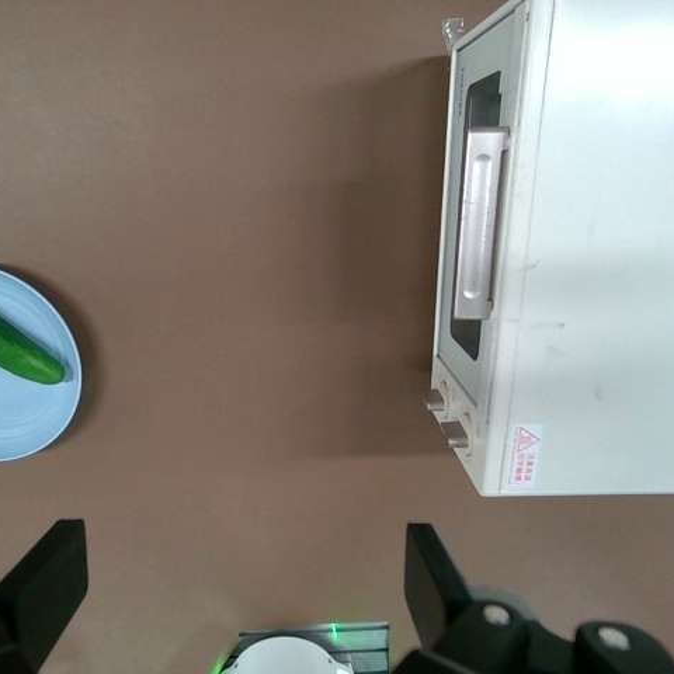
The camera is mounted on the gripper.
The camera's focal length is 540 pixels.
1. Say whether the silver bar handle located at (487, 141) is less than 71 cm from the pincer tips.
Yes
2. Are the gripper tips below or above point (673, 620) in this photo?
Above
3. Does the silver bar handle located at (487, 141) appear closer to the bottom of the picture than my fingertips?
No
